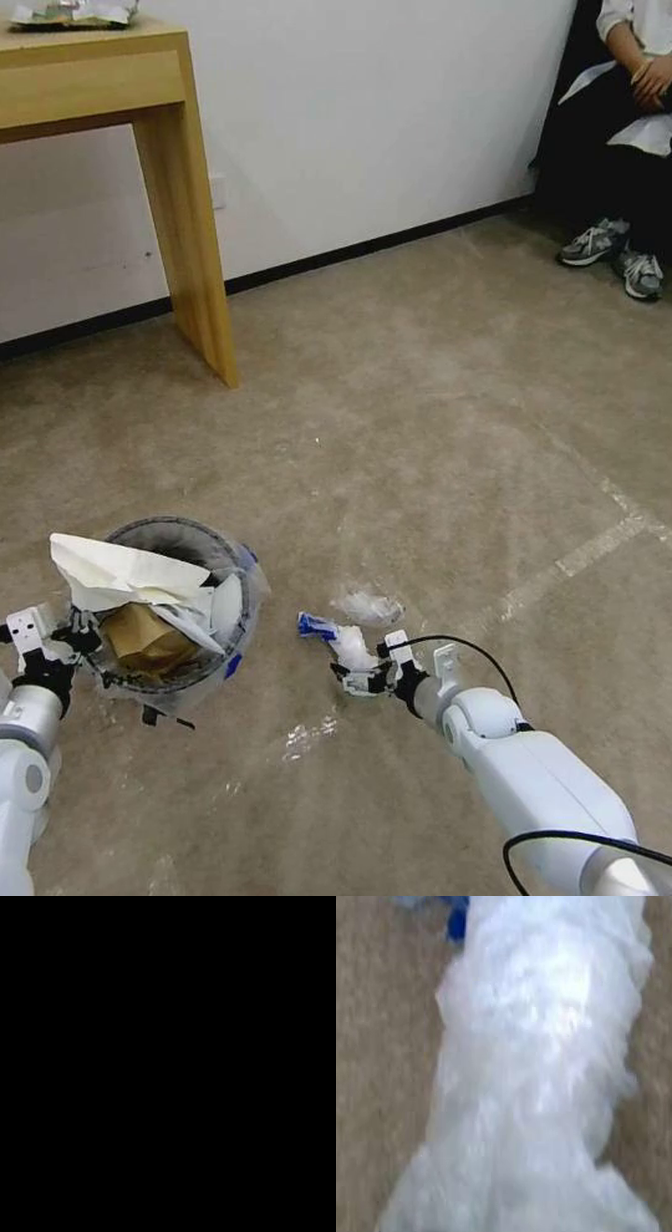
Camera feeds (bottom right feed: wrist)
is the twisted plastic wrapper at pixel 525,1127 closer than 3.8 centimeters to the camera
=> no
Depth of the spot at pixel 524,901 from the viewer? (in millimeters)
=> ~113 millimeters
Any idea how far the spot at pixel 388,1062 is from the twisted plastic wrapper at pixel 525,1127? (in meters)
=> ~0.09 meters
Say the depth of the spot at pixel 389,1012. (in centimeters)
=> ~17 centimeters
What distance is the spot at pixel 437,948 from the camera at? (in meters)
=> ~0.17 meters
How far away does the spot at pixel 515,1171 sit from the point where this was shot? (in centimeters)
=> ~8 centimeters
